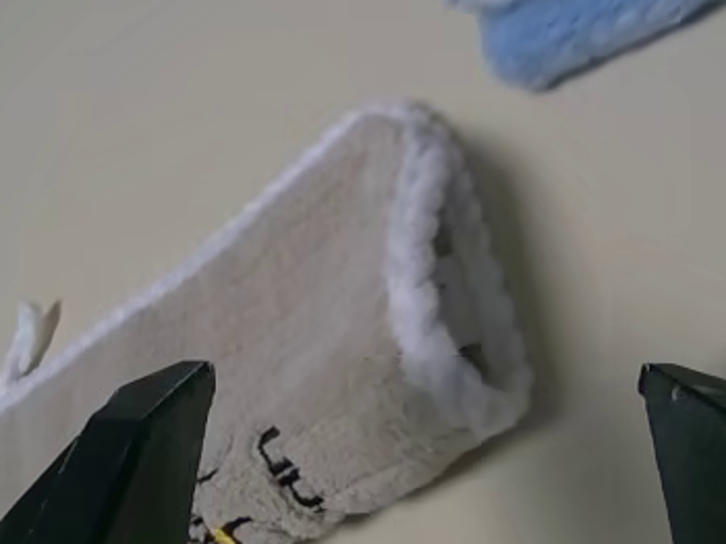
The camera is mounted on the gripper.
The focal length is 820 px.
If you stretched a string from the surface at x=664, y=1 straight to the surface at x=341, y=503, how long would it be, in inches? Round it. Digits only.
5
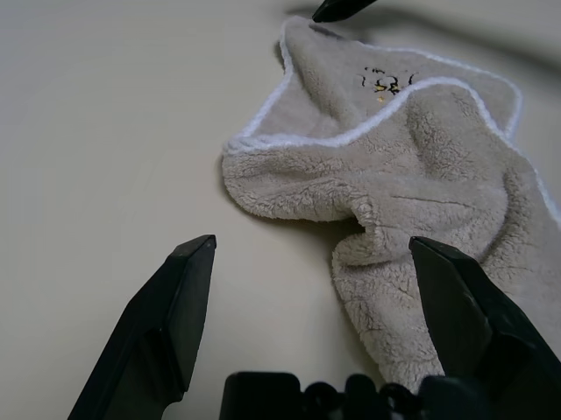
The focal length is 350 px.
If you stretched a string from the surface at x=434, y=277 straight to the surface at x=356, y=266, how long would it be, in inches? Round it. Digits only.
3
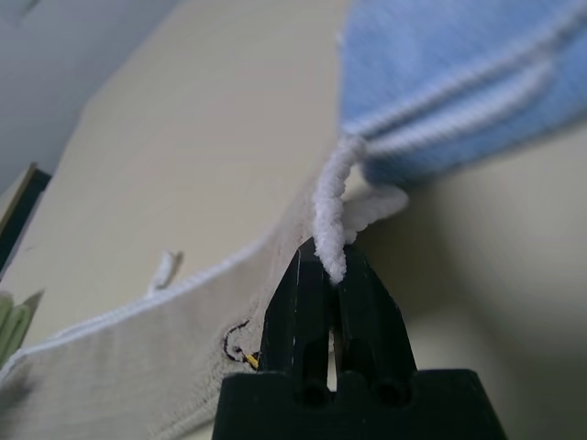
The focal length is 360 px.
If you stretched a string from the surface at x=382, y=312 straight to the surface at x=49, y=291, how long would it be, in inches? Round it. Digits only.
23
